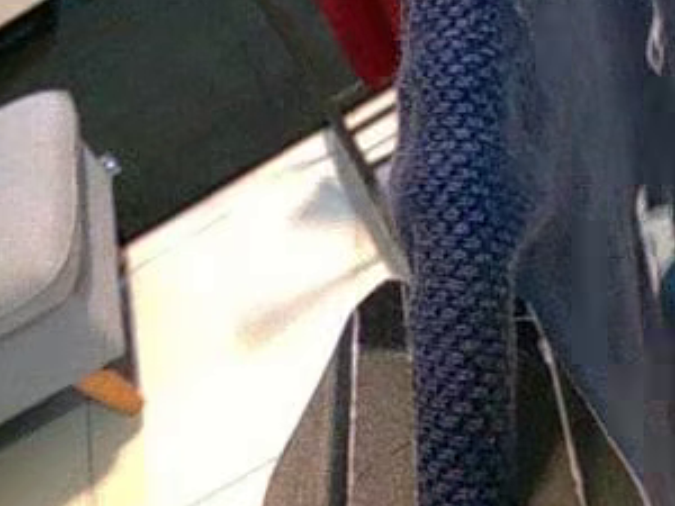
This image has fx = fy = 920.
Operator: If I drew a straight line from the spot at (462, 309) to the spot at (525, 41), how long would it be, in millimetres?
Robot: Roughly 23 millimetres.
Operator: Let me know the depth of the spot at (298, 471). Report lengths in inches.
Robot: It's 3.0 inches away.
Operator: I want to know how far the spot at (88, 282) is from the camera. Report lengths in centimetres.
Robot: The camera is 120.2 centimetres from the spot at (88, 282).
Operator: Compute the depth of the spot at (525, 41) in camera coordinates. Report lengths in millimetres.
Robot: Maybe 75 millimetres.
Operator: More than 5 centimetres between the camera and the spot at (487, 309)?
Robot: yes
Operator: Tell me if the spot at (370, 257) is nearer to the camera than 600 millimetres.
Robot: no
